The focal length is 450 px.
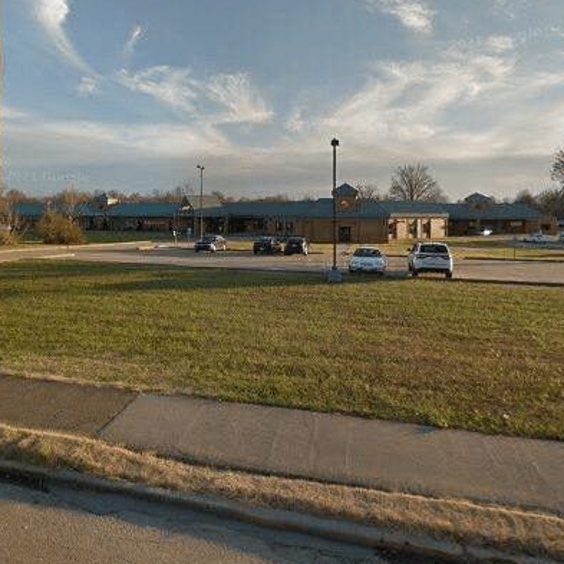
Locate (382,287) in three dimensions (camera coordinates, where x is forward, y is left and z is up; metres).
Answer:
(15.84, -3.33, -0.07)

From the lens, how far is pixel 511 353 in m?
8.23

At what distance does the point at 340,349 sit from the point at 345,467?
371 centimetres

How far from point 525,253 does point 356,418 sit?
124ft

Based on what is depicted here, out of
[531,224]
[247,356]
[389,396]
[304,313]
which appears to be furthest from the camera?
[531,224]

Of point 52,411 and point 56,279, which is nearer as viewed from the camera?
point 52,411

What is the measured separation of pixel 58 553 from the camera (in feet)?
10.7

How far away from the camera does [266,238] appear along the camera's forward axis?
3482 cm

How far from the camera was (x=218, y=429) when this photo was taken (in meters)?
5.04

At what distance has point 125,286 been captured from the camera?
14333 mm

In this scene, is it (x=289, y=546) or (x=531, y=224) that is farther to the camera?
(x=531, y=224)

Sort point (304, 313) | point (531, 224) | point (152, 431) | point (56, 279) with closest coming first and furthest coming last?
point (152, 431)
point (304, 313)
point (56, 279)
point (531, 224)

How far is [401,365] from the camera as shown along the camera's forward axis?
741cm

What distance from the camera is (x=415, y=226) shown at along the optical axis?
6061 centimetres

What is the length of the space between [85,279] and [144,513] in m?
13.6

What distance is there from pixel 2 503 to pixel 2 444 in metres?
0.80

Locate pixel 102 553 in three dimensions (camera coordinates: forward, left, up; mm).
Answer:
(3269, 1248, -1819)

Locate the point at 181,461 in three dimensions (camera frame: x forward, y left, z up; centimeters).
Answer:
(442, 97, -164)

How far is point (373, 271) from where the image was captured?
2051 cm

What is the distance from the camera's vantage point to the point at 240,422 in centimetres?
523

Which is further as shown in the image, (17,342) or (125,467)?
(17,342)

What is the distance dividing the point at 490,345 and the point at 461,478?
4.87 meters

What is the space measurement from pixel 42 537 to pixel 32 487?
2.33ft
